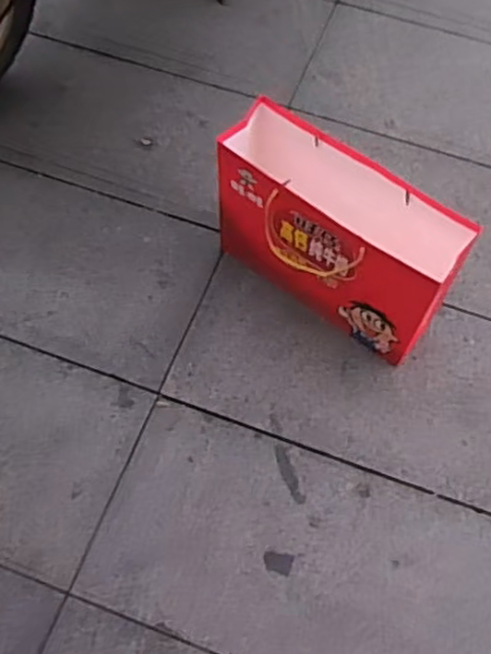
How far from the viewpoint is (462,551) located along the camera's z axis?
3.100ft

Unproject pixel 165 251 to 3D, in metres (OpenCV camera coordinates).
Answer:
(-0.130, -0.123, 1.138)

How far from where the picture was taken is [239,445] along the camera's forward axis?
39.83 inches

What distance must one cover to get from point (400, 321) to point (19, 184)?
2.191 feet

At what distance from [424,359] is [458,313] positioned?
103 mm

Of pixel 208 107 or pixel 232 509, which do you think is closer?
pixel 232 509

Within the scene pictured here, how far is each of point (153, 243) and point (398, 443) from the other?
1.635ft

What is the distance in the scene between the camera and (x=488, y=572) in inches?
36.76

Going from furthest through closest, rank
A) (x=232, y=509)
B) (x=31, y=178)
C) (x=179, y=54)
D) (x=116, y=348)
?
(x=179, y=54) > (x=31, y=178) > (x=116, y=348) > (x=232, y=509)

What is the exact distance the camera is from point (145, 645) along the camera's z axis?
88.6cm

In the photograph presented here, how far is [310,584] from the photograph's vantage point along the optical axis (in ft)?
3.043

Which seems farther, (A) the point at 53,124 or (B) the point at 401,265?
(A) the point at 53,124

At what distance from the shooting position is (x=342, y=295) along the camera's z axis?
3.299 ft

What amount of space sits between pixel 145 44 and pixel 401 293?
760 millimetres

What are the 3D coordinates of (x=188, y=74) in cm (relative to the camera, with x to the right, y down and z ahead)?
(-10.4, -46.3, 127.7)

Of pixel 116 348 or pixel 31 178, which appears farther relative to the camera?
pixel 31 178

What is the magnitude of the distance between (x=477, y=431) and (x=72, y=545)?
590mm

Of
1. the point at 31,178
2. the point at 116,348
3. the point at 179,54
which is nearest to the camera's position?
the point at 116,348

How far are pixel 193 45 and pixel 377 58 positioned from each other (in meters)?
0.351

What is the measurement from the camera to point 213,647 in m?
0.889

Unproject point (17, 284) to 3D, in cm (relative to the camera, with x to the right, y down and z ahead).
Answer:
(-35.5, -6.6, 109.4)

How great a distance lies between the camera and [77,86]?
4.120 feet

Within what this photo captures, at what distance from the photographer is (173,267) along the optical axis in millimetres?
1128
